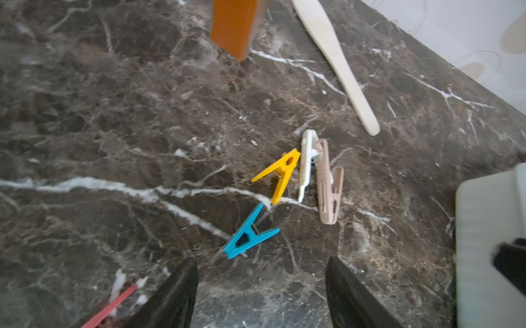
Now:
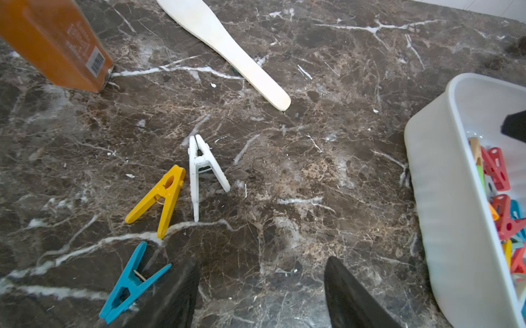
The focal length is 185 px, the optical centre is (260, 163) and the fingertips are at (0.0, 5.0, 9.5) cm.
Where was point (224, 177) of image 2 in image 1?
[330, 174]
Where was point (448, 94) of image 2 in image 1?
[517, 175]
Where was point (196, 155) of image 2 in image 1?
[311, 147]
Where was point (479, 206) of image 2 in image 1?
out of view
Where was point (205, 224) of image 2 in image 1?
[303, 206]
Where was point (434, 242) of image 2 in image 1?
[469, 288]
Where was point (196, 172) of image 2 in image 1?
[310, 162]
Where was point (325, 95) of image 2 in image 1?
[403, 135]
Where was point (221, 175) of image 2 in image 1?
[329, 172]
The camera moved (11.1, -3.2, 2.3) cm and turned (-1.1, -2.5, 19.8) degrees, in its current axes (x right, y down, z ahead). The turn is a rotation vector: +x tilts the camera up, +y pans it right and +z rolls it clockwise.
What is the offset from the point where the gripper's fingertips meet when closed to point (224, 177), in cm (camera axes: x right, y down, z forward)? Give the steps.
Match in image 1: (330, 174)
Lens distortion: small
With the camera's turn undone = (330, 174) rotated by (1.1, 2.5, -19.8) degrees = (338, 144)
Disparity in x = 338 - 224 = 114 px
Pixels from centre = 338 - 260 = 78 px
Depth = (focal length * move right - pixels from centre * move ahead) / disparity = (185 * 11.1 - 78 * 2.3) / 114 = (2053.5 - 179.4) / 114 = 1874.1 / 114 = 16.4 cm
Right of the camera = (x - centre x) * depth / focal length = (224 - 260) * 16.4 / 185 = -3.2 cm
Down from the camera = (y - centre y) * depth / focal length = (177 - 163) * 16.4 / 185 = 1.2 cm
From the fingertips = (right, down, depth) - fingertips = (-3.2, 1.2, 16.4) - (0.0, 5.0, 9.5) = (-3.2, -3.8, 6.9) cm
Would the fingertips close on that exact spot? no
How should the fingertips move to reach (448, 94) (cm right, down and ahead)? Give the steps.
Match in image 1: (517, 175)
Lens distortion: small
With the camera's turn undone = (517, 175) rotated by (1.1, 2.5, -19.8) degrees = (530, 77)
Disparity in x = 530 - 448 = 82 px
Pixels from centre = 530 - 260 = 270 px
Depth = (focal length * move right - pixels from centre * move ahead) / disparity = (185 * 11.1 - 270 * 2.3) / 82 = (2053.5 - 621) / 82 = 1432.5 / 82 = 17.5 cm
Right of the camera ~ 17.9 cm
Down from the camera ~ -6.1 cm
From the fingertips = (right, down, depth) - fingertips = (17.9, -6.1, 17.5) - (0.0, 5.0, 9.5) = (17.9, -11.1, 8.0) cm
Would the fingertips close on that exact spot? no
